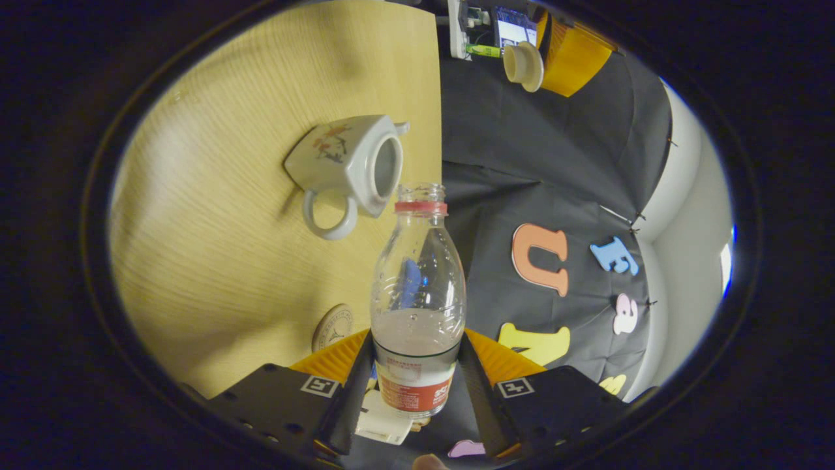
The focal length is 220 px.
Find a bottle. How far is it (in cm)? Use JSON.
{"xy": [419, 294], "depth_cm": 9.8}
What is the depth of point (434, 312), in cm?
9.9
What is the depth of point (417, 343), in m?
0.098
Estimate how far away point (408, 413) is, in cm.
11.1
